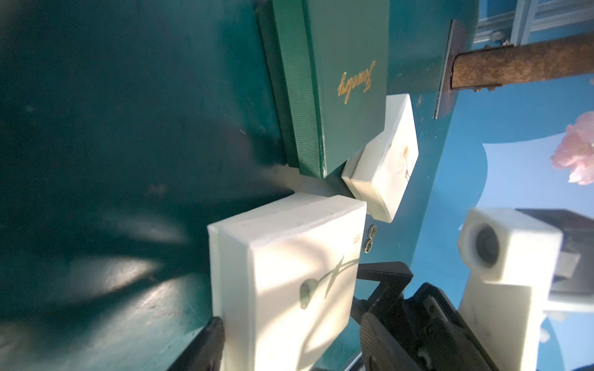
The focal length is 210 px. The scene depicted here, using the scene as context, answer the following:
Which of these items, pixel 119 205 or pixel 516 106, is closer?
pixel 119 205

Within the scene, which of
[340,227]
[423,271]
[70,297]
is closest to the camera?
[70,297]

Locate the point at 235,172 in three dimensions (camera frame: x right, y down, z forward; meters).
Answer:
(-0.032, -0.013, 0.116)

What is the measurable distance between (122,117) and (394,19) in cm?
24.5

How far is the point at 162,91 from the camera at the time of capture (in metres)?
0.08

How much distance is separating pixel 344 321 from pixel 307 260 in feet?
0.25

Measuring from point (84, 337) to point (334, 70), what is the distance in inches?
6.13

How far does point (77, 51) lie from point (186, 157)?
44mm

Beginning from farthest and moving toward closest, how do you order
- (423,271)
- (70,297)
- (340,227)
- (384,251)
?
(423,271), (384,251), (340,227), (70,297)

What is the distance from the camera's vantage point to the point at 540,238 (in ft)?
0.31

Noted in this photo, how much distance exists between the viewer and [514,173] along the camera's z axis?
18.74 inches

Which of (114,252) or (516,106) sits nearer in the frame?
(114,252)

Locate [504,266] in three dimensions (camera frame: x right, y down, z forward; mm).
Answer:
(101, 31, 99)

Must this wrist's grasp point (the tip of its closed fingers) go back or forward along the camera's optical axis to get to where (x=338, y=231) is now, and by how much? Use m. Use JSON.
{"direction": "forward", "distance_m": 0.021}

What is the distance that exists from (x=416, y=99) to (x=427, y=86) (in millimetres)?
49

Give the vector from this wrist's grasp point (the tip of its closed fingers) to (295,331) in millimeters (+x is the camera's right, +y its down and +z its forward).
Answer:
(1, 16, 14)

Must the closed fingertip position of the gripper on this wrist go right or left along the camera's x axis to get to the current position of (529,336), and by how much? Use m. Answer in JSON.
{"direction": "right", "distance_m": 0.106}

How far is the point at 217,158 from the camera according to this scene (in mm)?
106

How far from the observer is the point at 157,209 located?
0.09m

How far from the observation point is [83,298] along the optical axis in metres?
0.08

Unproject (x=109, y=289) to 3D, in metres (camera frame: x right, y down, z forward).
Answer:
(-0.076, 0.036, 0.086)

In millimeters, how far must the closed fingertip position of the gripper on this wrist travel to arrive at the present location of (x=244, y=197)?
65

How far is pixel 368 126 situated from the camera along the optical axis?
144 mm

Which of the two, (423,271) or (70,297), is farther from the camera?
(423,271)

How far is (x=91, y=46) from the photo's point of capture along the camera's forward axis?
0.07 meters

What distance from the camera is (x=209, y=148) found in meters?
0.10

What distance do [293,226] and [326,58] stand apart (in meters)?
0.08
